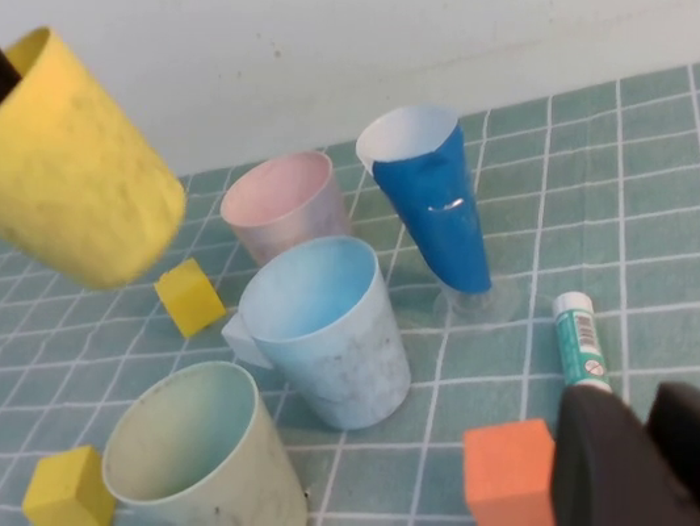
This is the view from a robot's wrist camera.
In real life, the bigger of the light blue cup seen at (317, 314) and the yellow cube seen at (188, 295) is the light blue cup.
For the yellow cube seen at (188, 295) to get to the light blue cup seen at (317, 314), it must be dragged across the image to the right.
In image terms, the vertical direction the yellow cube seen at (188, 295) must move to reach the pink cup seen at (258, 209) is up.
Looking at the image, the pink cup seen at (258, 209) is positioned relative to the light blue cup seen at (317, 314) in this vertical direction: up.
